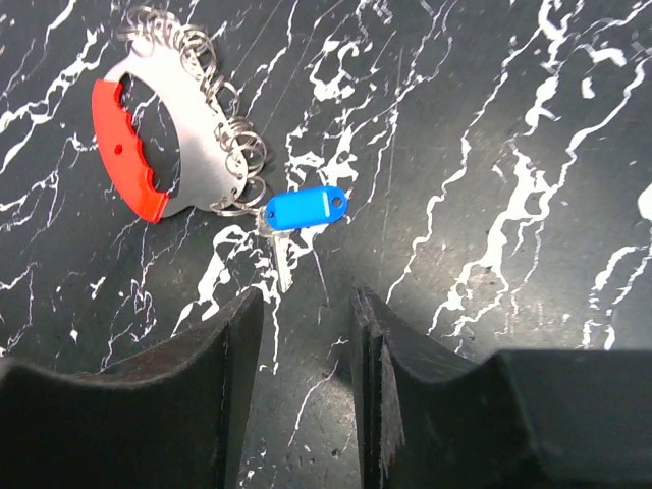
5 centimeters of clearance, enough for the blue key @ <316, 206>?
yes
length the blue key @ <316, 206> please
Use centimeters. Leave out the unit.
4.8
